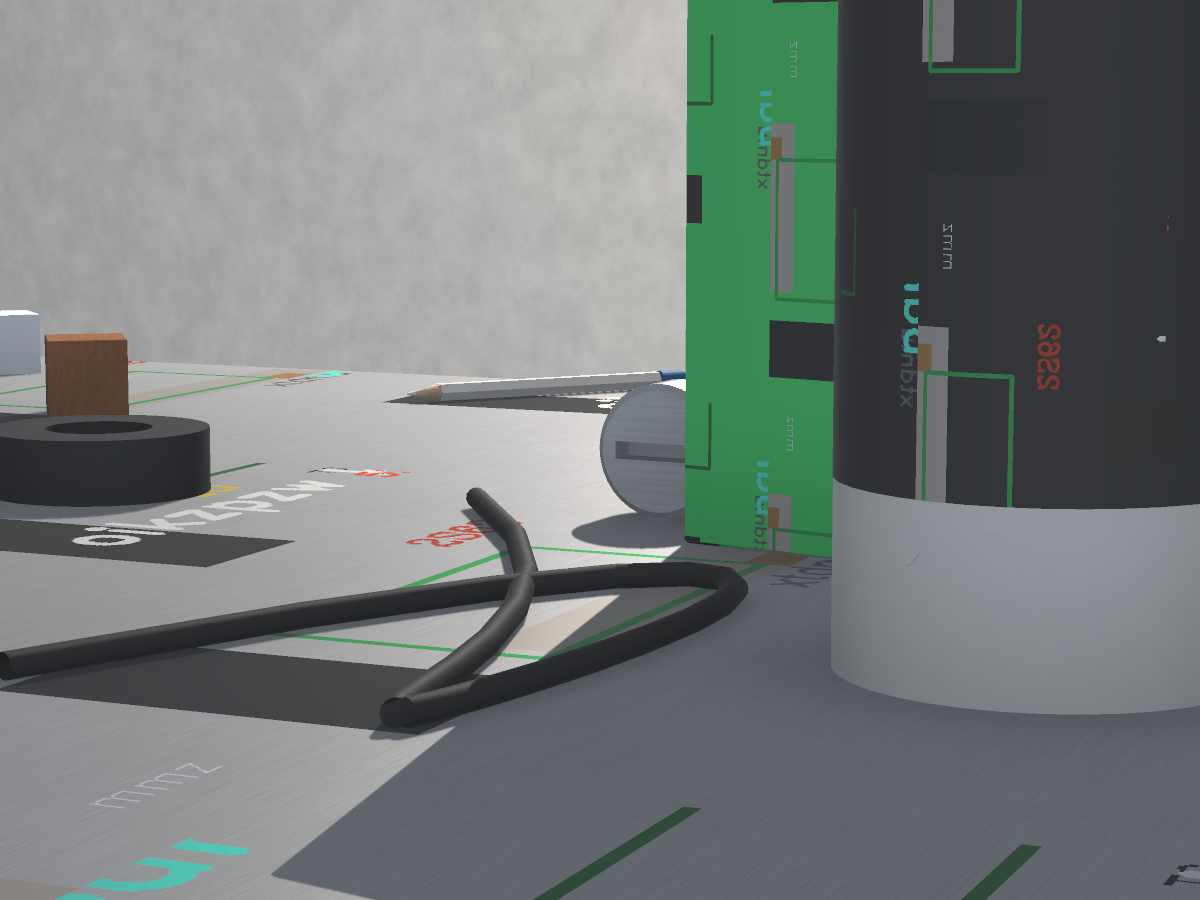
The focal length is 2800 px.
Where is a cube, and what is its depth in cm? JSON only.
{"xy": [86, 374], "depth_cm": 101.4}
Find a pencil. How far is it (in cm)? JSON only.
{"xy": [545, 385], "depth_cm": 109.1}
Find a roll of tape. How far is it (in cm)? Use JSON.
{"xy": [103, 460], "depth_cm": 80.3}
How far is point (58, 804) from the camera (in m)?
0.470
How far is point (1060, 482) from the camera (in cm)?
53.3
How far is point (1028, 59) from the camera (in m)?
0.524
